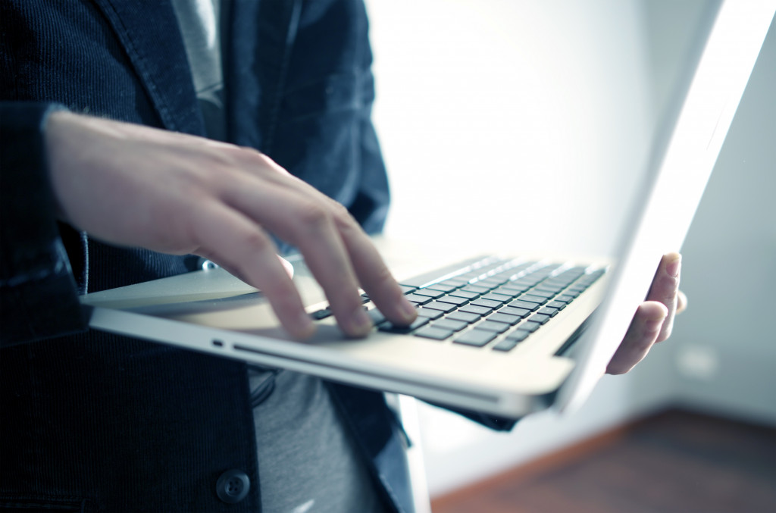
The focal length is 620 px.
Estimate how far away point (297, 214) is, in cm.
23.0
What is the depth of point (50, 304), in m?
0.241
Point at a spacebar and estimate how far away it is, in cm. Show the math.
Pixel: (440, 273)
Edges: (402, 284), (485, 257)
Span in the image = sqrt((485 - 402)^2 + (284 - 257)^2) = 87 px
Real span ≈ 5.3 cm
Distance from the camera = focal length * real span / span in the image = 620 * 5.3 / 87 = 37.8 cm
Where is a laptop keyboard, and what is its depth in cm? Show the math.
Pixel: (487, 301)
Edges: (315, 317), (604, 270)
Span in the image = sqrt((604 - 315)^2 + (317 - 270)^2) = 293 px
Real span ≈ 15.1 cm
Distance from the camera = focal length * real span / span in the image = 620 * 15.1 / 293 = 32.0 cm
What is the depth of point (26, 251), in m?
0.233
